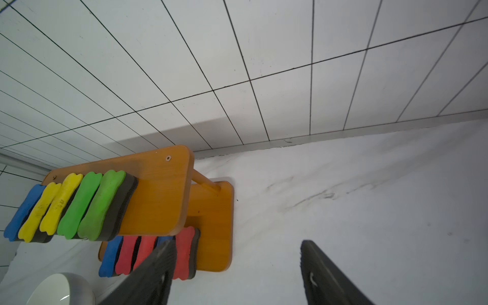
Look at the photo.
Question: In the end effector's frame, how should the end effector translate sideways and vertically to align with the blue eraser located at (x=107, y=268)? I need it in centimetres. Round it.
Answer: In gripper coordinates, pointing the fingers straight at the blue eraser located at (x=107, y=268) calls for a shift of 21 cm left and 19 cm down.

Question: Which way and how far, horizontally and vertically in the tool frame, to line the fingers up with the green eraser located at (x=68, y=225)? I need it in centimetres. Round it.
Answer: The sideways and vertical offset from the gripper's axis to the green eraser located at (x=68, y=225) is 20 cm left and 7 cm down.

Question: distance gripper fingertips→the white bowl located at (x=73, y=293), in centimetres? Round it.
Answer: Roughly 38 cm.

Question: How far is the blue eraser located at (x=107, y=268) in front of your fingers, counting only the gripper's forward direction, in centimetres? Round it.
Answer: Close to 11 cm.

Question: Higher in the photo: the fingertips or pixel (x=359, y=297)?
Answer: In the photo, the fingertips appear higher than pixel (x=359, y=297).

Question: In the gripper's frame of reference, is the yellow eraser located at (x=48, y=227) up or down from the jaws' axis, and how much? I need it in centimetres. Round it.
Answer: For the arm to point straight at the yellow eraser located at (x=48, y=227), its up/down shift in the gripper's frame is 9 cm down.

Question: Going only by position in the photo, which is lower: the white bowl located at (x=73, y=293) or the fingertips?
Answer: In the photo, the white bowl located at (x=73, y=293) appears lower than the fingertips.

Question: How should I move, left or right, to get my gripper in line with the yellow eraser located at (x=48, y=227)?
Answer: Left for the yellow eraser located at (x=48, y=227).

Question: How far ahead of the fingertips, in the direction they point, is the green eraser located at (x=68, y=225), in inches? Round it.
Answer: 3 in in the pointing direction.

